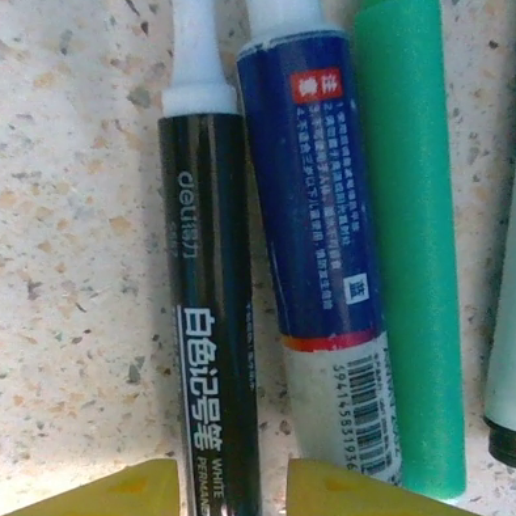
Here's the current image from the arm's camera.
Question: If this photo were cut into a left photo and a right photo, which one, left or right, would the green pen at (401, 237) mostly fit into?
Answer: right

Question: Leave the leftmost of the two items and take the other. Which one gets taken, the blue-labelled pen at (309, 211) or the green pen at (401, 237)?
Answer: the green pen

